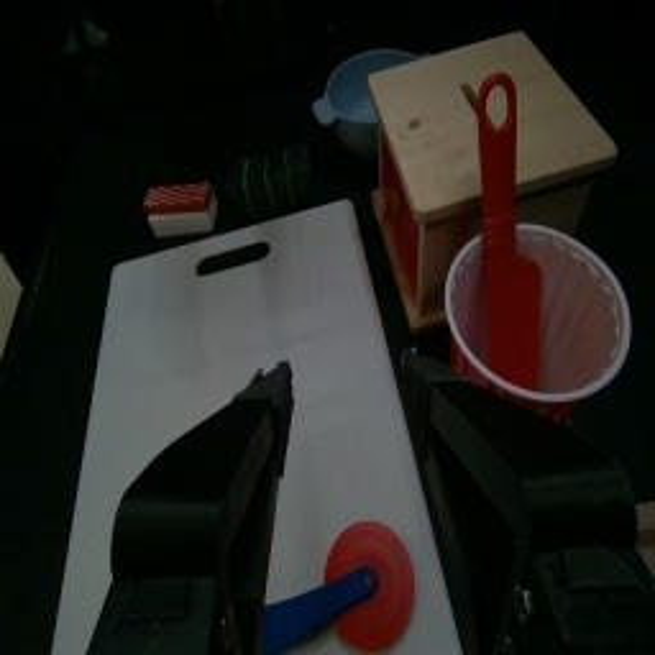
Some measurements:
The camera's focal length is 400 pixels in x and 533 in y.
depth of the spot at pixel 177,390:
36.2 cm
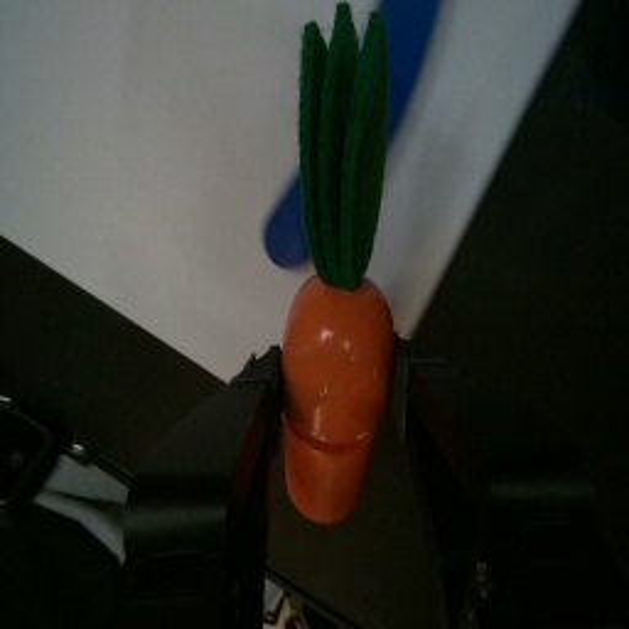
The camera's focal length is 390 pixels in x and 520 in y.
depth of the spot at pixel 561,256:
17.3 cm
